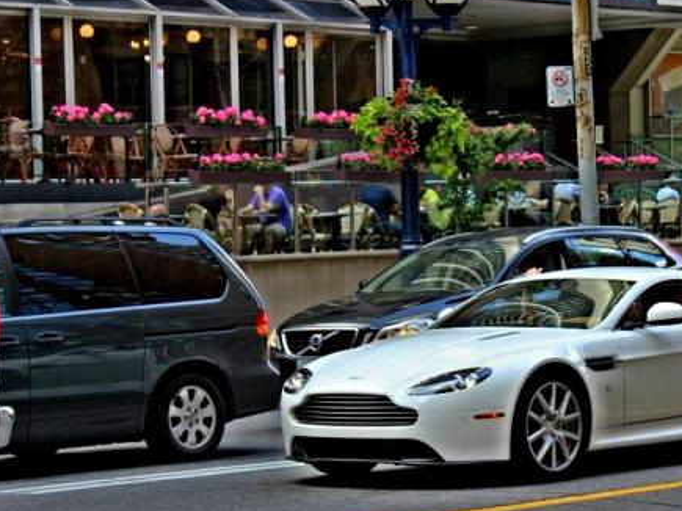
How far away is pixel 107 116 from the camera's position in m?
25.3

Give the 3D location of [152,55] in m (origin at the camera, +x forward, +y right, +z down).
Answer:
(29.84, -3.13, -3.32)

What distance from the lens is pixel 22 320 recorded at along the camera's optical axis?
12.4 metres

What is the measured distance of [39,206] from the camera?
955 inches

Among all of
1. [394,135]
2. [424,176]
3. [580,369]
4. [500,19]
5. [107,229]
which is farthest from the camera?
[500,19]

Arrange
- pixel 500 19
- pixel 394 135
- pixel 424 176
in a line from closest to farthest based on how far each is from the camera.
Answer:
1. pixel 394 135
2. pixel 424 176
3. pixel 500 19

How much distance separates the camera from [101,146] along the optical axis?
83.1 ft

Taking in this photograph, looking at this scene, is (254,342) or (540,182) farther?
(540,182)

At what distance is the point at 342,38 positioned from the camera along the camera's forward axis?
3306 centimetres

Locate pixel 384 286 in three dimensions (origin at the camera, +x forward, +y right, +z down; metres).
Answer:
(16.60, 0.41, 0.28)

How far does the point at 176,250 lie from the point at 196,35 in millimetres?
17474

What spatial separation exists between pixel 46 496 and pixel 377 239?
47.9 ft

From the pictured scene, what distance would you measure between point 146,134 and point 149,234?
40.2ft

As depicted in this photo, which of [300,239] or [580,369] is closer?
[580,369]

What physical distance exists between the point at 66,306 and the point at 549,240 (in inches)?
212

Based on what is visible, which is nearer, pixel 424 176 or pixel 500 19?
pixel 424 176

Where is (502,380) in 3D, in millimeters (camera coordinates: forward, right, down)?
(10621, 962, 742)

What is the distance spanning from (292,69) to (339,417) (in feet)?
71.6

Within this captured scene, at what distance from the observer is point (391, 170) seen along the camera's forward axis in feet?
71.1

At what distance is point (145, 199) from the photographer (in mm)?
24062

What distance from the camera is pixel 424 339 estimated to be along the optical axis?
1163 centimetres

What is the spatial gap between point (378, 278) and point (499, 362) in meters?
6.20

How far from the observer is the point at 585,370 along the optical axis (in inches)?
437
